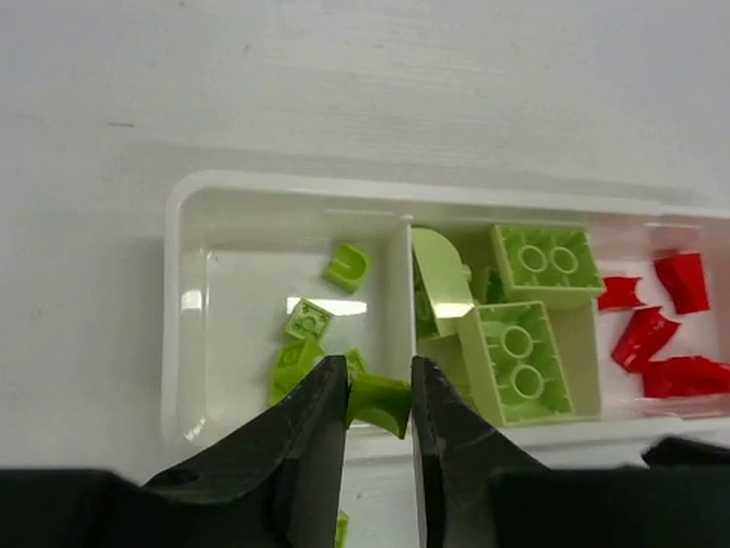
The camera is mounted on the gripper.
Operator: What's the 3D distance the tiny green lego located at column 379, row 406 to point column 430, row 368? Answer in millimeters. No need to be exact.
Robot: Looks like 16 mm.
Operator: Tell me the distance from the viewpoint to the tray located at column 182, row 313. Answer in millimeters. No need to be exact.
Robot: Maybe 198 mm.
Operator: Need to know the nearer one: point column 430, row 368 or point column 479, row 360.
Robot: Pretty sure it's point column 430, row 368.
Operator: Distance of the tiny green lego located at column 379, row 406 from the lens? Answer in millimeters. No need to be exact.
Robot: Close to 137 mm.
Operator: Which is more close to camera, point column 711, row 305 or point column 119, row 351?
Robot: Point column 119, row 351 is in front.
